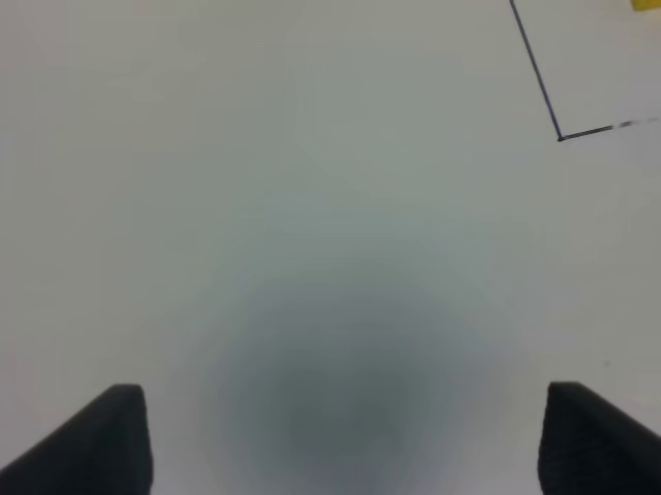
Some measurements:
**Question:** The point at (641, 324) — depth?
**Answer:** The depth is 38.4 centimetres.

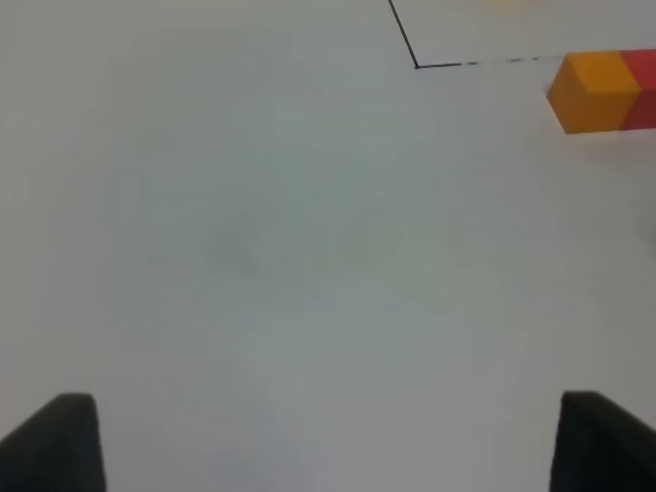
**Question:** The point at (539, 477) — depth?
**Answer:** The depth is 35.9 centimetres.

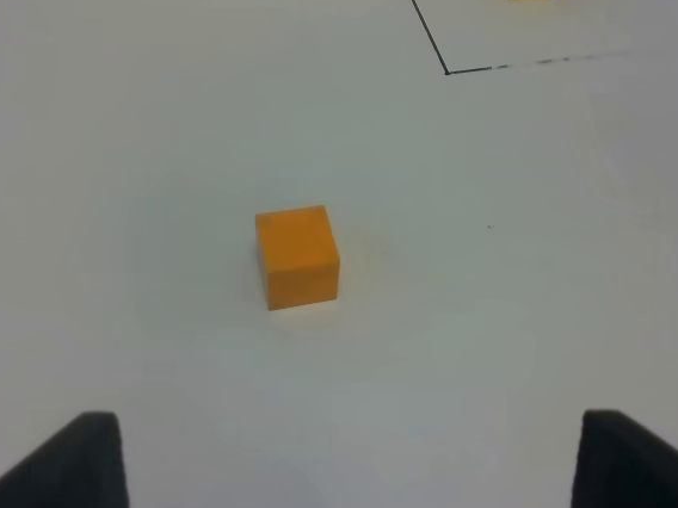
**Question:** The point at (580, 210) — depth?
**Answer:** The depth is 46.1 centimetres.

